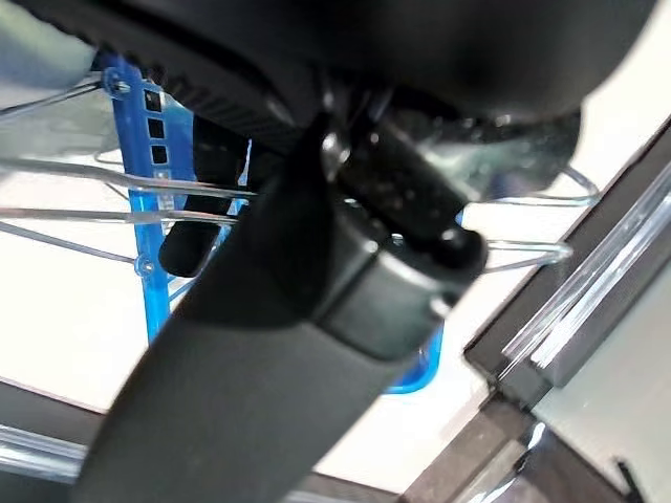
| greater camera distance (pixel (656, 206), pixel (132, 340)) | Pixel (656, 206). |
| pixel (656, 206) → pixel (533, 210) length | 34.0 centimeters. |
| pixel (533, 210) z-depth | 89.9 centimeters. |
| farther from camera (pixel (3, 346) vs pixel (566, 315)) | Pixel (566, 315). |
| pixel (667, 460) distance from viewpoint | 79.7 centimeters. |
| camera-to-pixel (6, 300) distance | 46.8 centimeters. |
